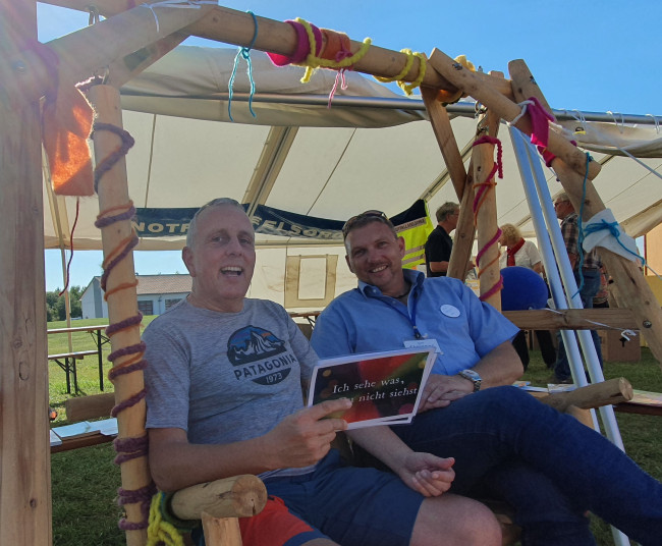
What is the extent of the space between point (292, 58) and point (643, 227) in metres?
9.15

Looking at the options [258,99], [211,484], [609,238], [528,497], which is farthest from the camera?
[258,99]

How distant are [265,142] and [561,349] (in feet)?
11.3

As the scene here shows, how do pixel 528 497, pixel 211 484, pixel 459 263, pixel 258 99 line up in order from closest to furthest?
pixel 211 484 → pixel 528 497 → pixel 459 263 → pixel 258 99

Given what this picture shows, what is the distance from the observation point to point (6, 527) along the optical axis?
1104mm

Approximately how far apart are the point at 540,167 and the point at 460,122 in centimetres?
333

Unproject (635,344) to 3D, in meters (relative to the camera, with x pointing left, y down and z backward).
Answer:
(-3.69, 0.87, -6.53)

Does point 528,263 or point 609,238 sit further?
point 528,263

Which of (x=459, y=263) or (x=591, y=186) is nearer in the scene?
(x=591, y=186)

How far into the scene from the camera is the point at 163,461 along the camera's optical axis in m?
1.26

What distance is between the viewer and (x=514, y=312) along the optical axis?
2.47 metres

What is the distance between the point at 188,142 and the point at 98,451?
2.89 m

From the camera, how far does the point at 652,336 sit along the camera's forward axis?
82.9 inches

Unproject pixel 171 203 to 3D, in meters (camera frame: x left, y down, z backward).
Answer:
(1.83, -0.80, -6.18)

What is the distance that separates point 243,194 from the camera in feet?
20.5

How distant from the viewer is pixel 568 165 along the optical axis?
235cm

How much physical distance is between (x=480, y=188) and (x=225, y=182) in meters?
3.92

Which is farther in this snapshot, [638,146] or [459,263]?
[638,146]

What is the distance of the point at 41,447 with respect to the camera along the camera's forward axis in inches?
45.7

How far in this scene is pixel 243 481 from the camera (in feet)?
3.39

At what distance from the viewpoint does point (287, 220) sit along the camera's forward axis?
22.2 ft

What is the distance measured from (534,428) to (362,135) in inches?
179

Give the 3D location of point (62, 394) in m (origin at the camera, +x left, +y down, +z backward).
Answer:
(3.23, 1.47, -6.48)
